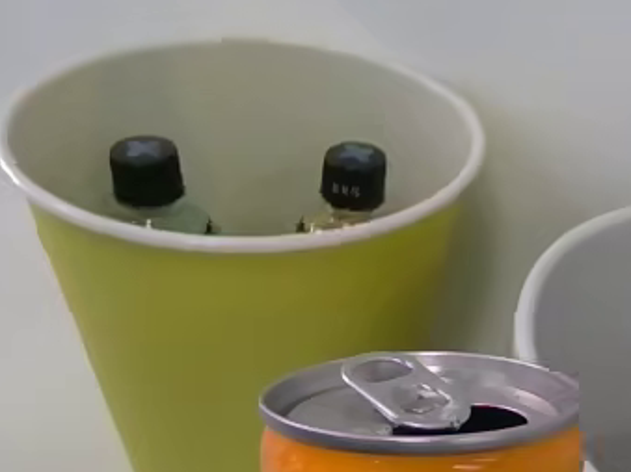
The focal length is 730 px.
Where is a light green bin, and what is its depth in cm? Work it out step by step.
Position in the image: (183, 352)
Edges: (82, 338), (480, 166)
Size in the image = sqrt((480 - 82)^2 + (338 - 166)^2) = 434 px
Physical size ≈ 18.6 cm
Distance from the camera = focal length * physical size / size in the image = 730 * 18.6 / 434 = 31.3 cm
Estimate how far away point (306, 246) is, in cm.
25.0
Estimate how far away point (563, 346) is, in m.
0.264
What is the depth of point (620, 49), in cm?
31.5
